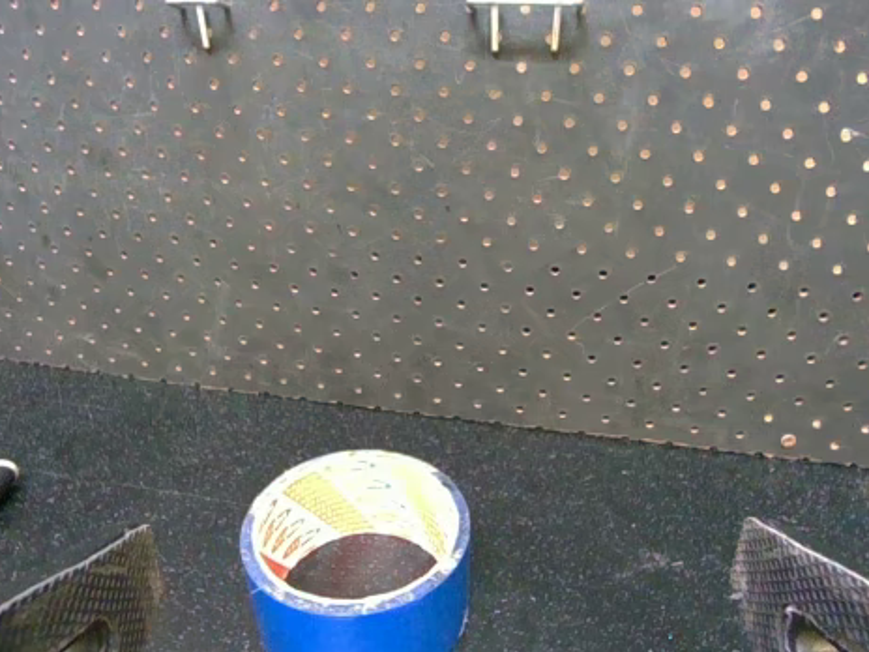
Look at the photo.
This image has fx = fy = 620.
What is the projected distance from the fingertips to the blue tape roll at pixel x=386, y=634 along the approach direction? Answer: Estimated 7.3 centimetres.
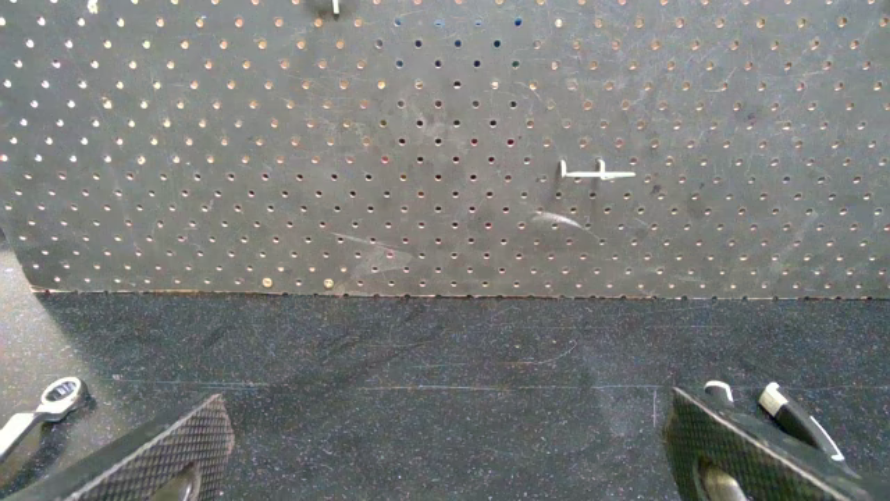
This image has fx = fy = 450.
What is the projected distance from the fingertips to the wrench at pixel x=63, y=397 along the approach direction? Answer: Estimated 12.8 centimetres.
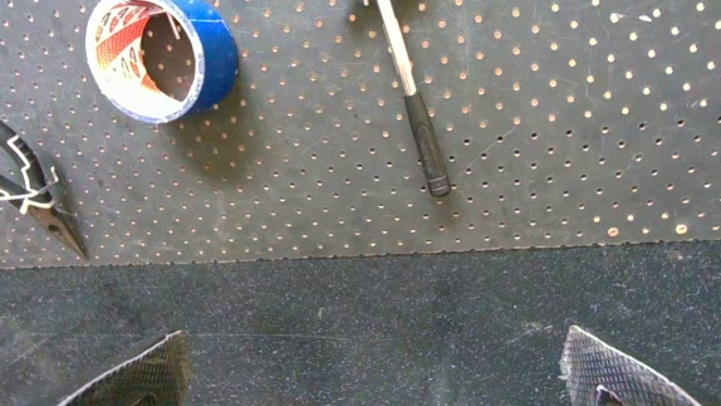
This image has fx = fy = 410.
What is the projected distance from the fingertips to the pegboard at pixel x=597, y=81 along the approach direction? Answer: Estimated 23.4 centimetres.
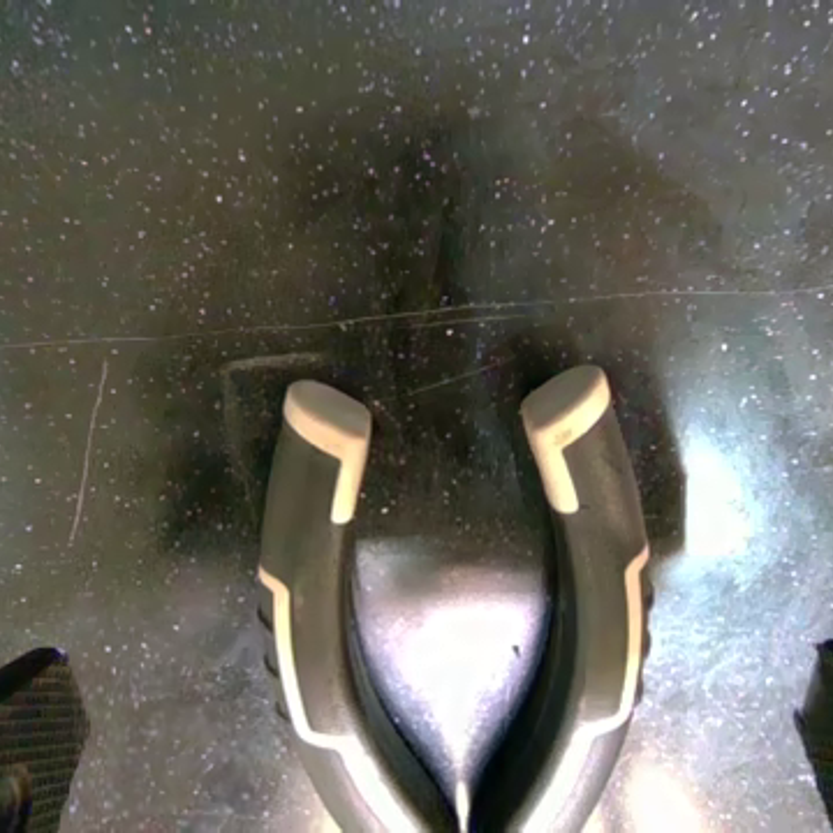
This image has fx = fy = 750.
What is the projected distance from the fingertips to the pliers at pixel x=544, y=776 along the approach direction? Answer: Estimated 0.7 centimetres.
